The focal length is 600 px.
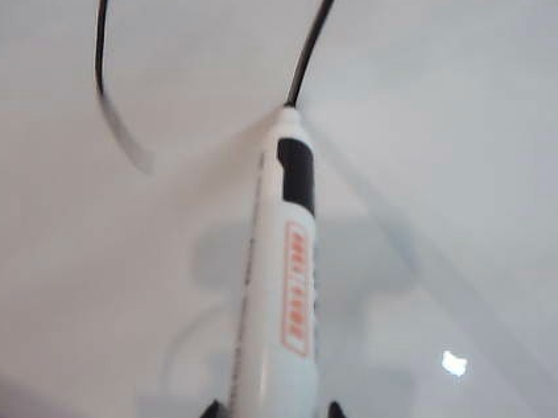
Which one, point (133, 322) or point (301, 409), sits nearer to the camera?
point (301, 409)

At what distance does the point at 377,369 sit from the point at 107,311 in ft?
0.484

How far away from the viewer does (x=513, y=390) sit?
0.765 ft

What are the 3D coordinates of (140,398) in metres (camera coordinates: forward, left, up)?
(0.349, 0.076, -0.105)

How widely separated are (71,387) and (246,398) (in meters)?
0.312

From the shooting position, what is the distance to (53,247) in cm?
31.3

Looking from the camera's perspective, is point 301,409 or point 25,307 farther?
point 25,307

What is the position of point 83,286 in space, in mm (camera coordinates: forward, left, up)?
(317, 98, -39)

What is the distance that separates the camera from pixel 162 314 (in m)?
0.305

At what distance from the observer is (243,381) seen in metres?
0.104

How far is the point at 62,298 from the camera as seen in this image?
0.330 metres

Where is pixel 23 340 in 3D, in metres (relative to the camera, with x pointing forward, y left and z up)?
(0.371, 0.148, -0.077)

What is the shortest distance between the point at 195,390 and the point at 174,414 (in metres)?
0.032

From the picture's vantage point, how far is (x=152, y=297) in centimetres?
30.2

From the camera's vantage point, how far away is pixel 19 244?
1.057 feet

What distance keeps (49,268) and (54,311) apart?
31 mm

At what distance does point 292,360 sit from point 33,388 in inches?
13.65

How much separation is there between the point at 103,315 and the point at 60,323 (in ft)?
0.116

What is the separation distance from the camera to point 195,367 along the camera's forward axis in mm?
313

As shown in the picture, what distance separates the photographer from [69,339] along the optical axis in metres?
0.347
